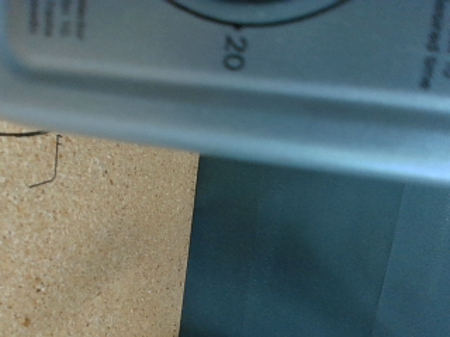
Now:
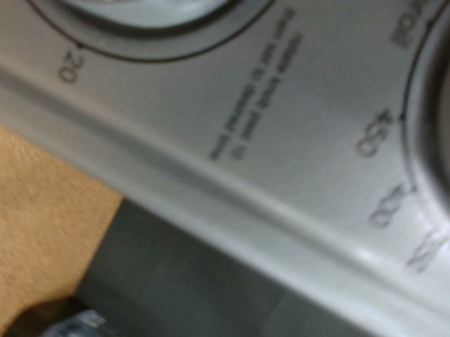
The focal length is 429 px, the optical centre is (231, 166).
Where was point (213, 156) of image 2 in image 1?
[424, 85]
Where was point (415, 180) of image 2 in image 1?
out of view
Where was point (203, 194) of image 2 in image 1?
[425, 132]
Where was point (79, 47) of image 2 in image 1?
[237, 28]
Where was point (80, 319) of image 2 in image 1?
out of view
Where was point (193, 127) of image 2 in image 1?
[390, 62]
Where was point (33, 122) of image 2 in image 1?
[211, 126]
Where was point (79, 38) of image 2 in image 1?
[235, 19]
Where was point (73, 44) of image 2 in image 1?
[231, 27]
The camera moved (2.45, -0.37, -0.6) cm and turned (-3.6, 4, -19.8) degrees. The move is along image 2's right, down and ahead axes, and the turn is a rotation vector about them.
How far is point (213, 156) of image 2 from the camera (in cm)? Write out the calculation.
In image 1: (424, 85)
Lens distortion: small
Without the rotation = (424, 85) rotated by (3.6, -4, 19.8) degrees = (411, 124)
Disparity in x = 411 − 213 = 198 px
Pixels from centre = 411 − 231 = 180 px
Depth = (focal length × move right − pixels from centre × move ahead) / disparity = (429 × 2.45 − 180 × (-0.6)) / 198 = (1051.05 − (-108)) / 198 = 1159.05 / 198 = 5.9 cm
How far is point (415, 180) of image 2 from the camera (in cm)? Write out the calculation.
In image 1: out of view, so can't triangulate
Depth by eye ≈ 5.7 cm
